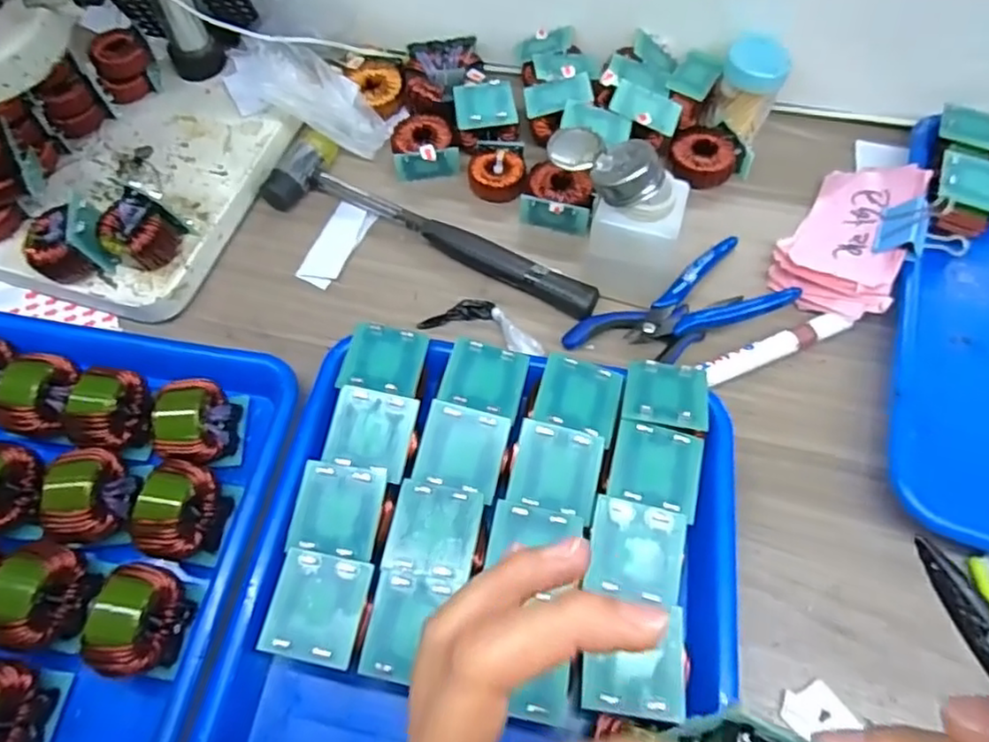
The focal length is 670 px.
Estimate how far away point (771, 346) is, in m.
0.426
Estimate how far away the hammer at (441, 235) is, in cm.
49.9
